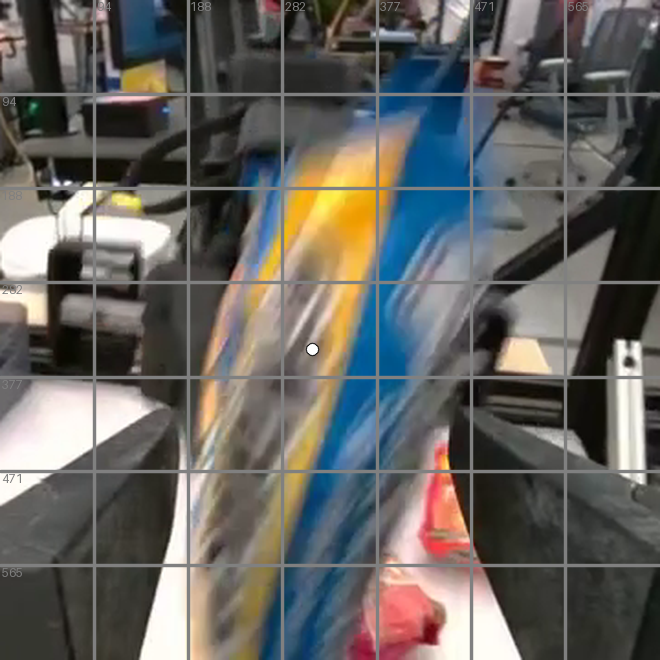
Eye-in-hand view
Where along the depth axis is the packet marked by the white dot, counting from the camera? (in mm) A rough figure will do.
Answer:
109 mm
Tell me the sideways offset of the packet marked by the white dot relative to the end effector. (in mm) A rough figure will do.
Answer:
1 mm to the left
